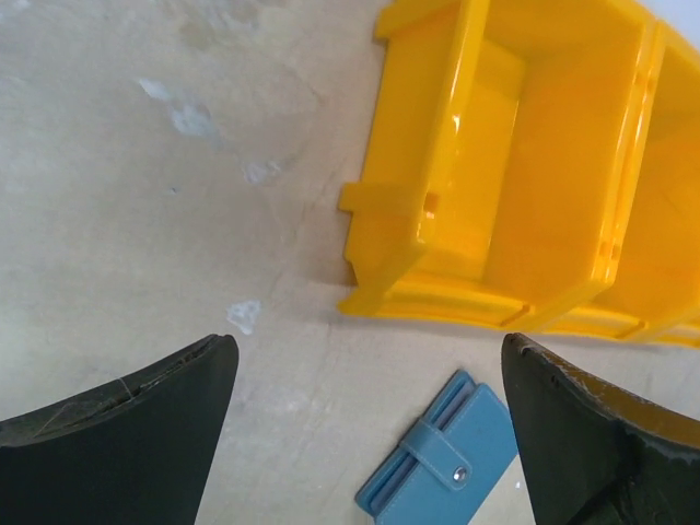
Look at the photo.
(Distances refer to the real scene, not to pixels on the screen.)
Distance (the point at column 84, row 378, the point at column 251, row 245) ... 89 millimeters.
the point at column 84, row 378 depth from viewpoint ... 205 millimeters.
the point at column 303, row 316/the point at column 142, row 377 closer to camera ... The point at column 142, row 377.
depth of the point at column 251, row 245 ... 229 millimeters.
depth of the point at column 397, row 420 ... 281 millimeters.
